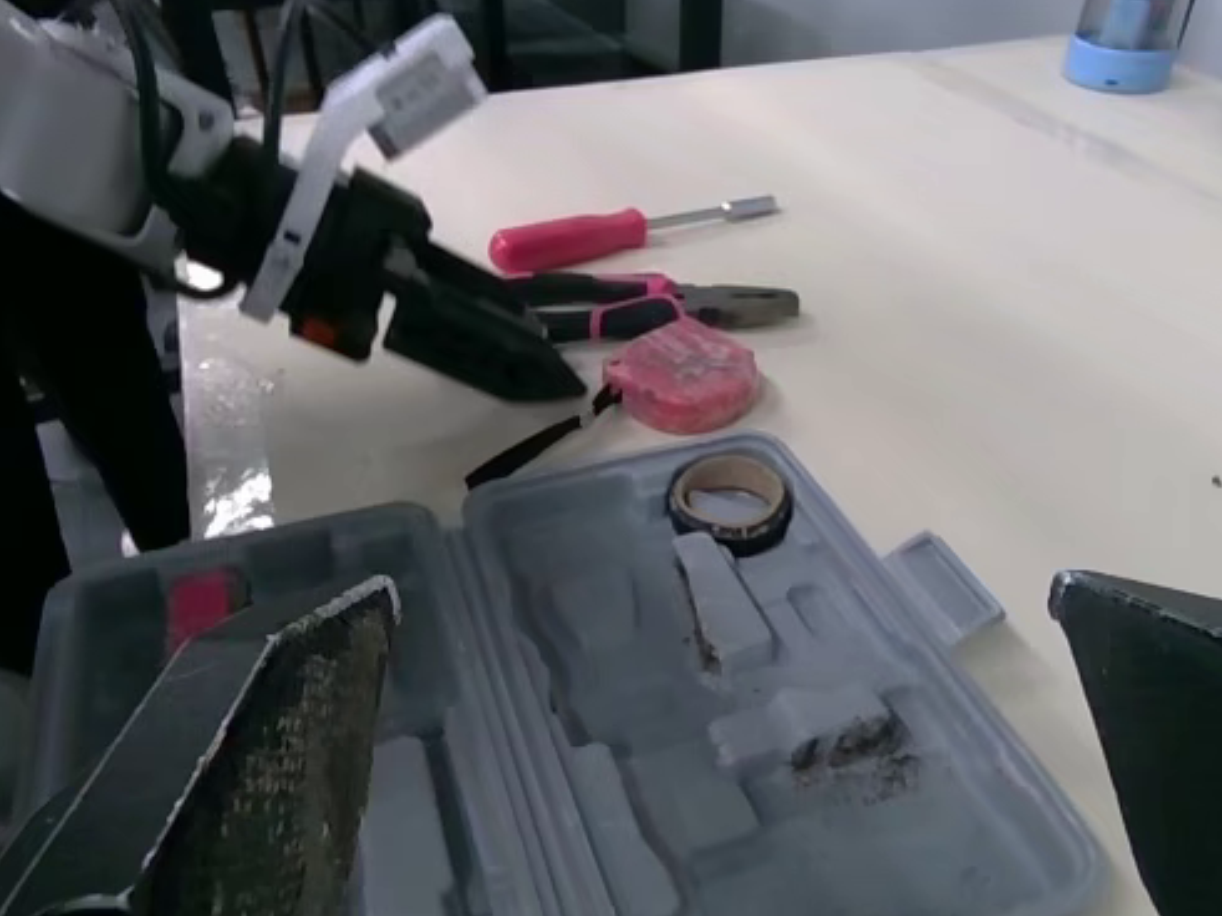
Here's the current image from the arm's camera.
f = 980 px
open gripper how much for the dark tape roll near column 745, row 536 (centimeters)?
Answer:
4.4 centimeters.
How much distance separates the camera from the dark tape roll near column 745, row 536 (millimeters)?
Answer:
324 millimeters.
